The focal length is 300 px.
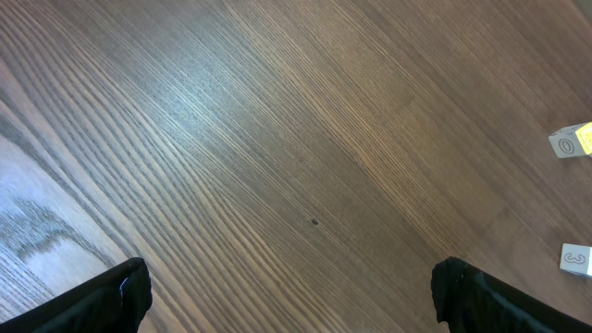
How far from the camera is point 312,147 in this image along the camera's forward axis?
300mm

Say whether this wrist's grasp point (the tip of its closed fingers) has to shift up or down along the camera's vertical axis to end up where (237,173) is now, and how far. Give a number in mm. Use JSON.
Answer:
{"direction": "up", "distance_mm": 28}

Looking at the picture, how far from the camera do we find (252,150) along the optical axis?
0.287m

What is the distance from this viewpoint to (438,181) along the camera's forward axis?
32.5 centimetres

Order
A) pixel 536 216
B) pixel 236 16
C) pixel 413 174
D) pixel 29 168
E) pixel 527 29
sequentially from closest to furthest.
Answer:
1. pixel 29 168
2. pixel 236 16
3. pixel 413 174
4. pixel 536 216
5. pixel 527 29

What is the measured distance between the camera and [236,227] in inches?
10.90

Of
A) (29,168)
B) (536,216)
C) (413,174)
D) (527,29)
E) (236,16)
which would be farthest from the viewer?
(527,29)

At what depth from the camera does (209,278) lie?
10.53 inches

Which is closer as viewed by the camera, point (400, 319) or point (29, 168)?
point (29, 168)

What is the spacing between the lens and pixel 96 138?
0.261 meters

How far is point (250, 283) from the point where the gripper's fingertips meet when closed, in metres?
0.197

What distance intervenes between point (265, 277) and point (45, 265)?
0.182 m

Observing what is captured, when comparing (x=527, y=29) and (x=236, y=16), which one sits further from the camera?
(x=527, y=29)

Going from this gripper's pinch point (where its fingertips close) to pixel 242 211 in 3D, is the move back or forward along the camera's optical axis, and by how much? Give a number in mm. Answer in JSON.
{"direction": "forward", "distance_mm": 184}

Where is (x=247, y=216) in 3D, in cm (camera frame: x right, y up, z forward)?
(-4.6, -4.6, 28.0)

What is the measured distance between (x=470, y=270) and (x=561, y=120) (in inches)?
16.29

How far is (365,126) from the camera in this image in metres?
0.315

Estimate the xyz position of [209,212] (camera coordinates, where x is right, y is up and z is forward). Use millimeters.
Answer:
(-80, -41, 273)

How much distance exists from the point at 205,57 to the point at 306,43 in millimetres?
103

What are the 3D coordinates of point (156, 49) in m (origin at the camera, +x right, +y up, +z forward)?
(-0.131, 0.111, 0.279)

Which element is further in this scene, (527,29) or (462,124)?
(527,29)

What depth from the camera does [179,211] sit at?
10.57 inches

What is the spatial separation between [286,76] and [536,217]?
13.01 inches

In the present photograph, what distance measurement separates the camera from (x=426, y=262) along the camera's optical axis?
0.312 metres

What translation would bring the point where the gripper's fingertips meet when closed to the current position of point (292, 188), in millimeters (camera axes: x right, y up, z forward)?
(-3, 14, 196)

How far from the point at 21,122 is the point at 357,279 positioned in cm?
33.0

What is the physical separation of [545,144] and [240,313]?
39.7cm
